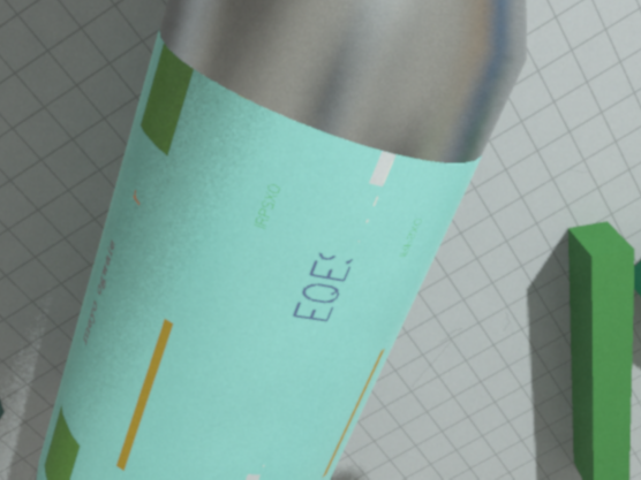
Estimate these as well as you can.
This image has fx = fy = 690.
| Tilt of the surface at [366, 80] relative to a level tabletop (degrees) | 2 |
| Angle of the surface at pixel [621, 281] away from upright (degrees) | 90 |
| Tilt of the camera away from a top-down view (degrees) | 26 |
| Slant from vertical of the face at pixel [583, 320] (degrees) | 0 |
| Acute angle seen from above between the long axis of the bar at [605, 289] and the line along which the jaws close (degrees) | 82 |
